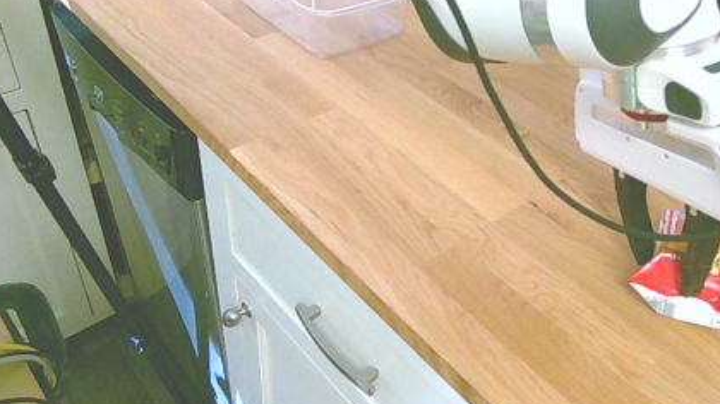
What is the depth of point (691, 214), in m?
0.51
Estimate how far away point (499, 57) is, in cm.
45.2
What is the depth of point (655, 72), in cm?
45.5
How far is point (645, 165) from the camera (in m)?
0.53
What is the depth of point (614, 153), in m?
0.56
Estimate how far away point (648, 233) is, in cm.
59.7
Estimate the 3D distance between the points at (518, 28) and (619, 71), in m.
0.11
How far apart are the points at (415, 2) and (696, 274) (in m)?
0.30
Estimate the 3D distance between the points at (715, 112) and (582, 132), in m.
0.18
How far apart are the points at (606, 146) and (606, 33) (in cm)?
21.3
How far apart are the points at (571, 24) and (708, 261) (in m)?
0.25
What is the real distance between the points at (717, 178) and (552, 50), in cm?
15.6
